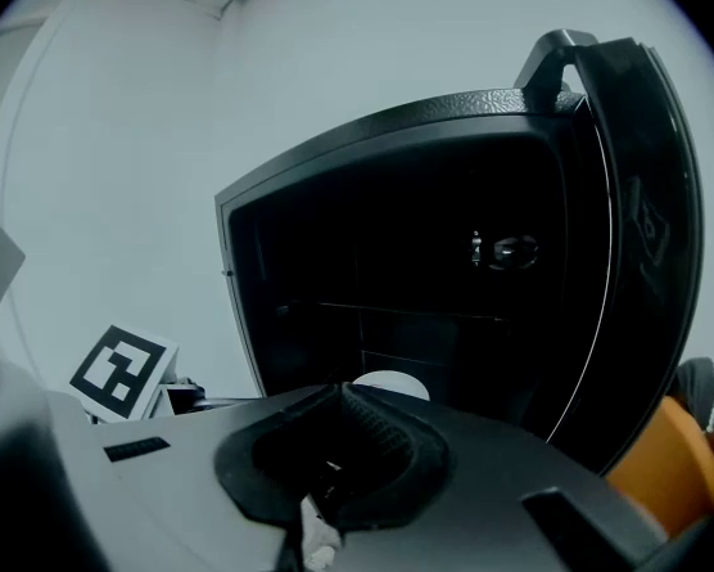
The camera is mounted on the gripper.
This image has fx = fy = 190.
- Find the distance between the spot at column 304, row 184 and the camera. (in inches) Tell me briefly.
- Close to 6.4 in.
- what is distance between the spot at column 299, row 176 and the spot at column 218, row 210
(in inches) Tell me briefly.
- Somewhere around 5.9 in.
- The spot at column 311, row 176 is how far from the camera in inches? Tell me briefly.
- 5.9 in or so.
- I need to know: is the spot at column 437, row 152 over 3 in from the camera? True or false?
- True
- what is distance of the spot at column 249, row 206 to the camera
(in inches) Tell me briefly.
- Depth: 7.9 in.
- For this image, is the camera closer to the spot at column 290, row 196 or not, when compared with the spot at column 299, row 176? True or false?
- False
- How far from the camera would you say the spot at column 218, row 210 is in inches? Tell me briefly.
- Estimated at 8.5 in.
